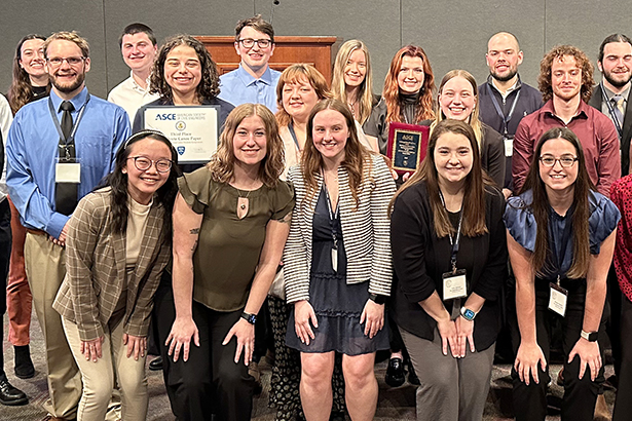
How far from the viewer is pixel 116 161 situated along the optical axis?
112 inches

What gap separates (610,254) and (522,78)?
421 cm

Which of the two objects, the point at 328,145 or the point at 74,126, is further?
the point at 74,126

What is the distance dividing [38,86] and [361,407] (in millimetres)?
2366

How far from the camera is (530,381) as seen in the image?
9.09 ft

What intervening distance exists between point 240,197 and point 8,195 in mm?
1307

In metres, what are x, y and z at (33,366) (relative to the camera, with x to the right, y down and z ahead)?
(-1.50, 0.84, 4.37)

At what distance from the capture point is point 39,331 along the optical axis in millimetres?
5111

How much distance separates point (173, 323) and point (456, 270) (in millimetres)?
1061

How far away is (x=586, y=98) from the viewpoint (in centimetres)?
371

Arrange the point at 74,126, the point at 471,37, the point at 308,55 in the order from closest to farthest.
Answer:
the point at 74,126 → the point at 308,55 → the point at 471,37

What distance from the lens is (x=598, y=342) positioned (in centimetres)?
282

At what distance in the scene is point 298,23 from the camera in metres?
6.56

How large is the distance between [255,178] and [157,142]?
0.37 meters

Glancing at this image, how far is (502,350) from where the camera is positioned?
387 centimetres

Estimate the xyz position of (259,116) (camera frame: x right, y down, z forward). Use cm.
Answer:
(-20, -34, 278)

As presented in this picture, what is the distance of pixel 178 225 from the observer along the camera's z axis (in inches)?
111

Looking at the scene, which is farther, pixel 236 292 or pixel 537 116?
pixel 537 116

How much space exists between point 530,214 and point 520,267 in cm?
20

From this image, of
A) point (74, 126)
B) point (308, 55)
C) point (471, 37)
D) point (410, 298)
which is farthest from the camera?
point (471, 37)

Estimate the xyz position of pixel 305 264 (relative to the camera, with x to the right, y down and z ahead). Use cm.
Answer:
(-3, 20, 290)

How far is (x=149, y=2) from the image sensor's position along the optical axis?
6.67 meters
